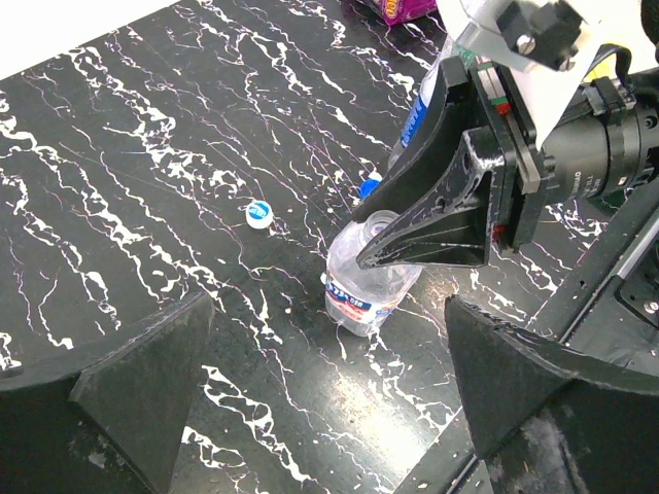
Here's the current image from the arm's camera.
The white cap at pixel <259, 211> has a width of 3.0 centimetres.
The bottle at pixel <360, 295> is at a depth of 30.7 centimetres.
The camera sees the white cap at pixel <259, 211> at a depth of 46.8 centimetres.
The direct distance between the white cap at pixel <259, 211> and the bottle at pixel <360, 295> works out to 20.8 centimetres.
